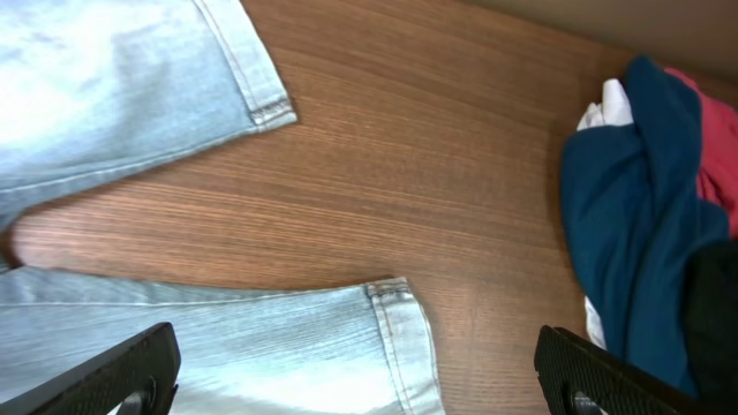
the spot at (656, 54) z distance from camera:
18 in.
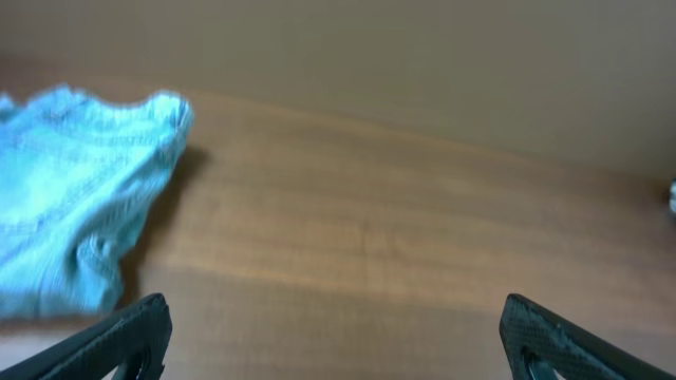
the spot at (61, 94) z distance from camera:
15 in.
